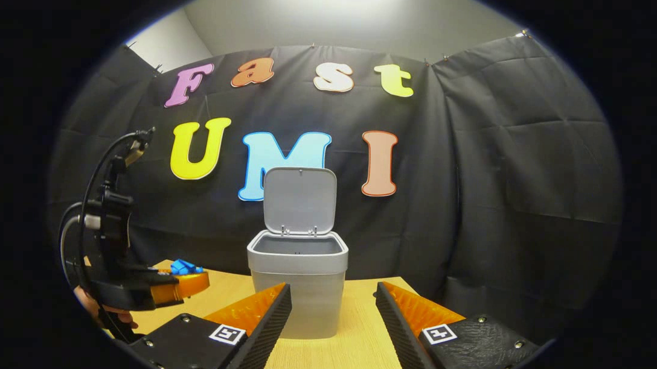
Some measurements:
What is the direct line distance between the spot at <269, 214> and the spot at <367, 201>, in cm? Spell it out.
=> forty-two centimetres
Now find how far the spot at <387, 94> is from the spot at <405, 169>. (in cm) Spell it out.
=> forty-three centimetres
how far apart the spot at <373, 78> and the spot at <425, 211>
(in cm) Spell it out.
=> seventy-eight centimetres
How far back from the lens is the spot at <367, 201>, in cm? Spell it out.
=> seventy-seven centimetres
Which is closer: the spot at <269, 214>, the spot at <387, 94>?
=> the spot at <269, 214>
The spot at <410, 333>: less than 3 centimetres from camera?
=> nope
